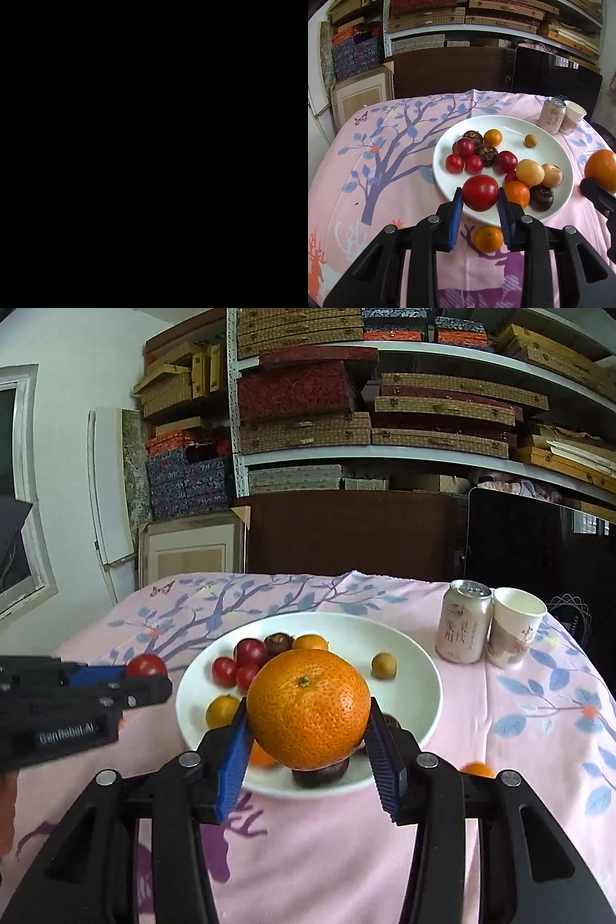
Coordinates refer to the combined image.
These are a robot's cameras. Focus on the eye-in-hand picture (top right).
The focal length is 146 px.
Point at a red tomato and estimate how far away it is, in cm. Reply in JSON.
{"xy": [480, 195], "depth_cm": 10.7}
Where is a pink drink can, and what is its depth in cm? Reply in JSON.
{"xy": [552, 118], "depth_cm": 33.2}
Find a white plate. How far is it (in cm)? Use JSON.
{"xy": [552, 140], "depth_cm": 29.5}
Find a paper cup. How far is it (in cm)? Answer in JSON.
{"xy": [574, 116], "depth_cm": 31.8}
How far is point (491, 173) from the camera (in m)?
0.254
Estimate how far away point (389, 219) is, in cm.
18.0
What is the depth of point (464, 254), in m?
0.162
